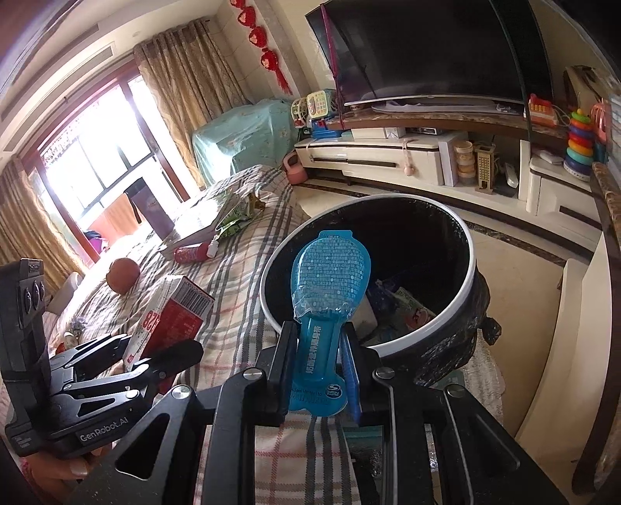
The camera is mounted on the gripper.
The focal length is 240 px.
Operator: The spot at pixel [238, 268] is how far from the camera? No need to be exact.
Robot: 31 cm or so.
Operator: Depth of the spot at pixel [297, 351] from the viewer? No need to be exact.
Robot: Somewhere near 11 cm.
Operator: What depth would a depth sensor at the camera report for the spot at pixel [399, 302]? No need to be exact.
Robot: Maybe 24 cm.
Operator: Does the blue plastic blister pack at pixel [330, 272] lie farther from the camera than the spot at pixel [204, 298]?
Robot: no
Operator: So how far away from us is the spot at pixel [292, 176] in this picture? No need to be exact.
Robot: It's about 177 cm away.
